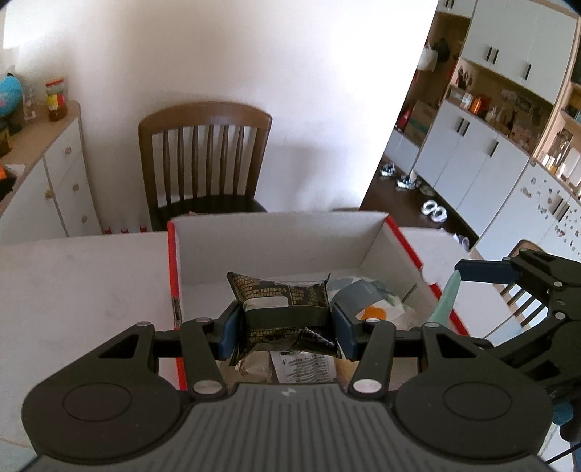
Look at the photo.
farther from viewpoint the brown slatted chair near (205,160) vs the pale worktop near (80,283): the brown slatted chair
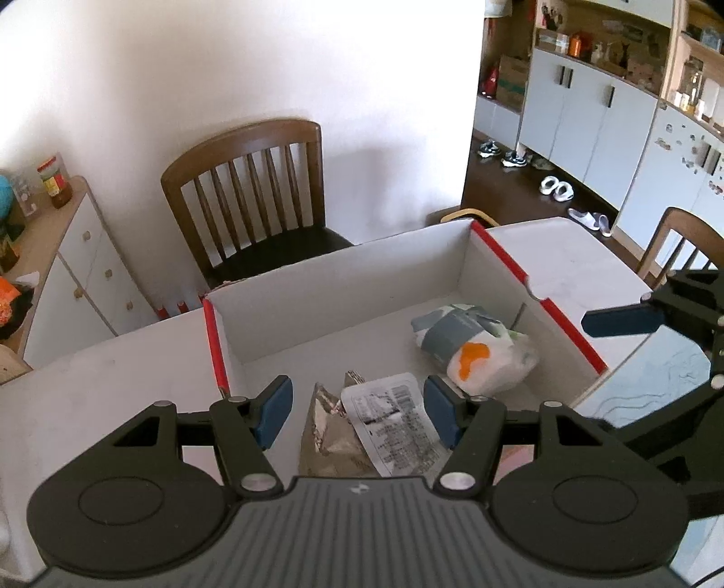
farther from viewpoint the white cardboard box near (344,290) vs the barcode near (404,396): the white cardboard box
